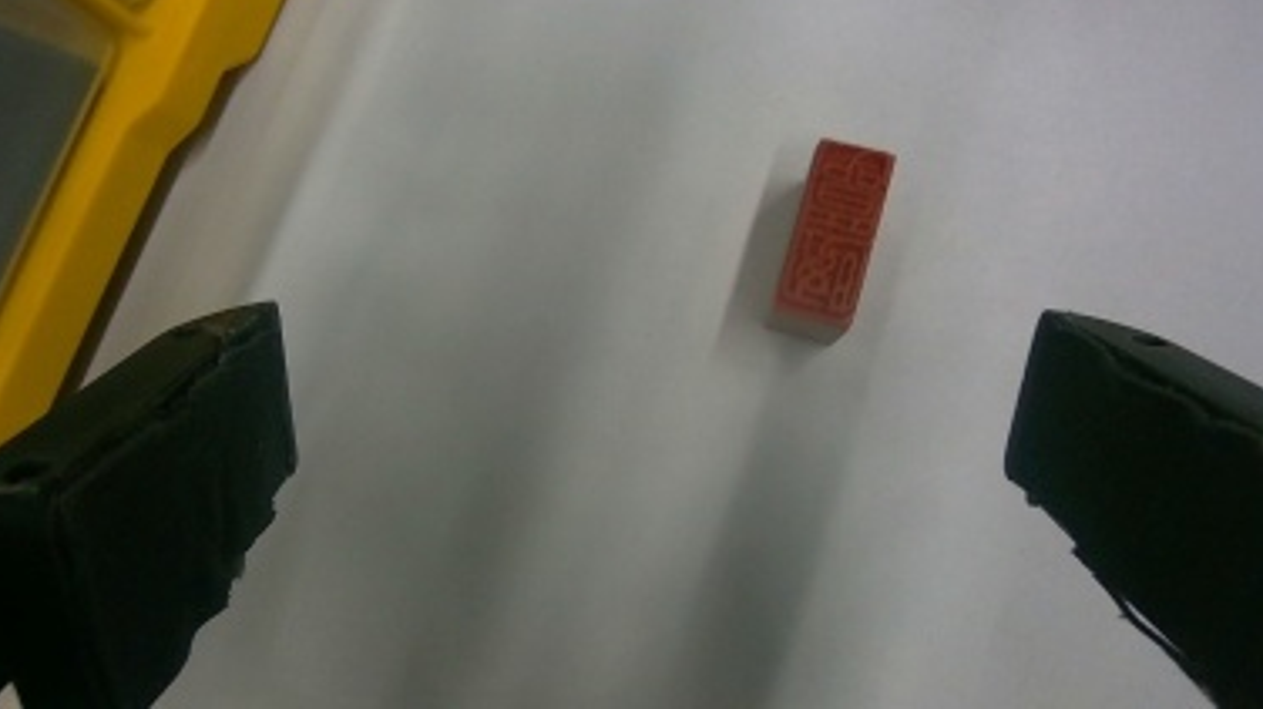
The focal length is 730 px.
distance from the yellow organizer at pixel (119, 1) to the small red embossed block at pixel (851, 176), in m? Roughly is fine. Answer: approximately 0.16 metres
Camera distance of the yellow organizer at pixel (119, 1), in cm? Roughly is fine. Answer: approximately 16 centimetres
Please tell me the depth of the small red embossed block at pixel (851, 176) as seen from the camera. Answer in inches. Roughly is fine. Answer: approximately 5 inches
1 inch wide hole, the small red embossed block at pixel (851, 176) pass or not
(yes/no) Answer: yes
